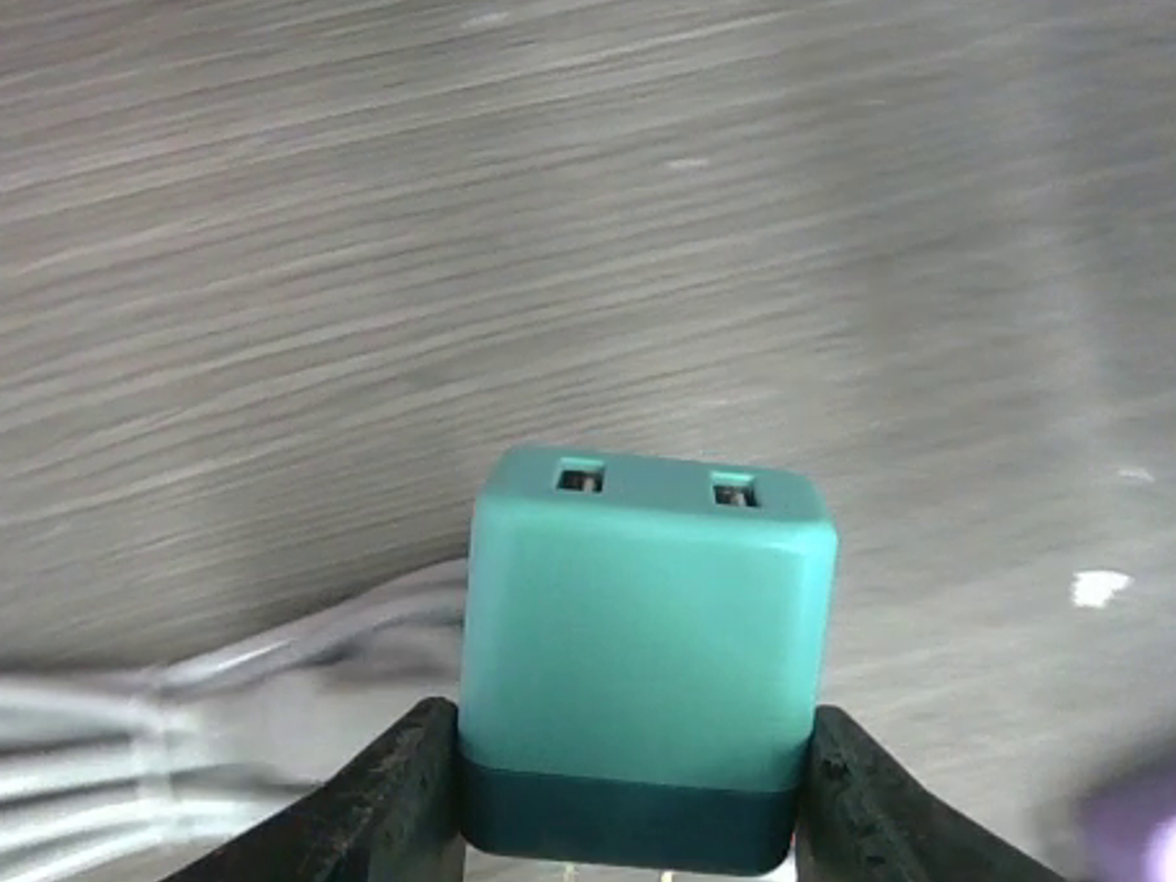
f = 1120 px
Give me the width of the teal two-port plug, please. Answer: about 1.6 in
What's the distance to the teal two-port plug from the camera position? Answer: about 4.7 in
